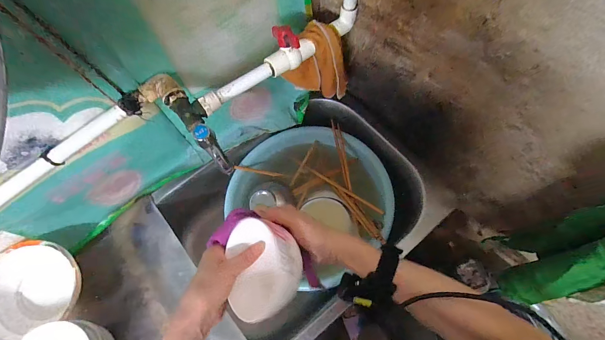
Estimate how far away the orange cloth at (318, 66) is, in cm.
49.8
